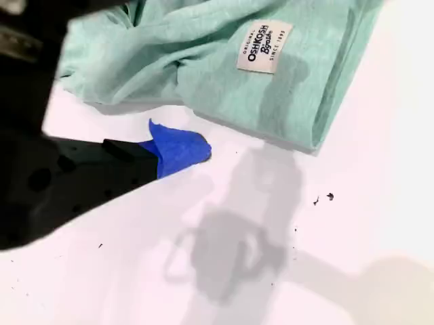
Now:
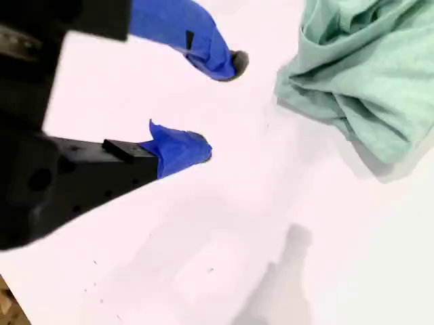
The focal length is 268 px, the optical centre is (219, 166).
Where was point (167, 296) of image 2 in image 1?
[73, 274]
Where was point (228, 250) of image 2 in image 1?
[108, 223]
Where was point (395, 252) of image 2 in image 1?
[213, 196]
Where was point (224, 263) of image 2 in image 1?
[106, 235]
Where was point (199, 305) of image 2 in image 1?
[94, 275]
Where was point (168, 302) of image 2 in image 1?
[74, 280]
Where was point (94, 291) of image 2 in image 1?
[21, 286]
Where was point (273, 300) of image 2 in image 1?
[141, 257]
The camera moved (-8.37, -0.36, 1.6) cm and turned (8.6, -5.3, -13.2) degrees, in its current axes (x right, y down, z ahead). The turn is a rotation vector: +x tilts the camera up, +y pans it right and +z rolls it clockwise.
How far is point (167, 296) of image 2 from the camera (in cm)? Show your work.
Match in image 1: (73, 274)
Lens distortion: small
Corrected for the turn = (73, 274) rotated by (-8.6, 5.3, 13.2) degrees = (70, 282)
Disparity in x = 70 − 167 = -97 px
Pixels from centre = 70 − 219 = -149 px
Depth = (focal length × move right − pixels from centre × move ahead) / disparity = (268 × (-8.37) − (-149) × 1.6) / (-97) = (-2243.16 − (-238.4)) / (-97) = -2004.76 / (-97) = 20.7 cm
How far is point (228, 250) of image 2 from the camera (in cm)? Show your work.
Match in image 1: (108, 223)
Lens distortion: small
Corrected for the turn = (108, 223) rotated by (-8.6, 5.3, 13.2) degrees = (118, 239)
Disparity in x = 118 − 228 = -110 px
Pixels from centre = 118 − 219 = -101 px
Depth = (focal length × move right − pixels from centre × move ahead) / disparity = (268 × (-8.37) − (-101) × 1.6) / (-110) = (-2243.16 − (-161.6)) / (-110) = -2081.56 / (-110) = 18.9 cm
